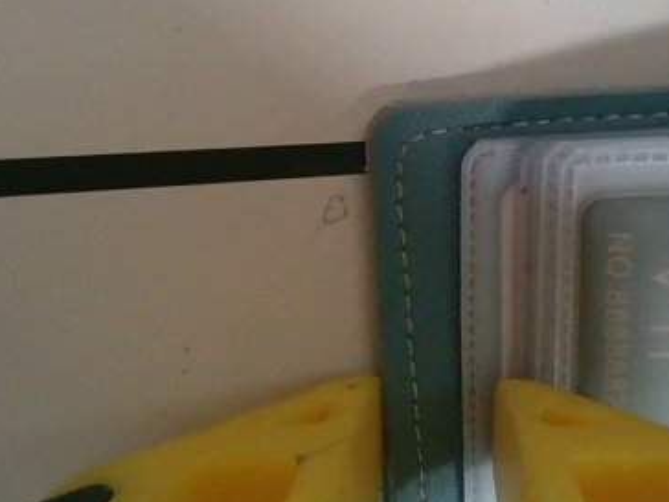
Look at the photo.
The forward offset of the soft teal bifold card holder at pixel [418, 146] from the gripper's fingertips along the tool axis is 0.8 centimetres.
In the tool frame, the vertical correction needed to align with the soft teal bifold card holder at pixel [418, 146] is 3.4 centimetres up.
